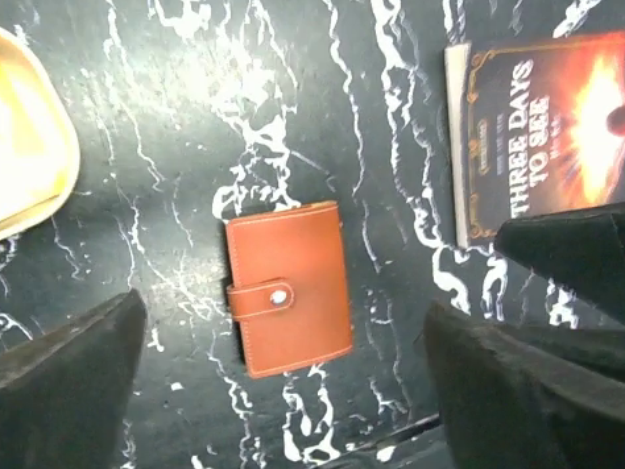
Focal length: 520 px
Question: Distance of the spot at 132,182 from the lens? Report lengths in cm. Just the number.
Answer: 30

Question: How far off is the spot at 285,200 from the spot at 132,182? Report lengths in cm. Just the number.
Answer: 10

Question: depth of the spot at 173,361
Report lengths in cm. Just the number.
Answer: 33

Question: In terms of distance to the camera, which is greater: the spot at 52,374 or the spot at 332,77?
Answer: spot at 332,77

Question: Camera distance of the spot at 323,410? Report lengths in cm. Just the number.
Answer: 37

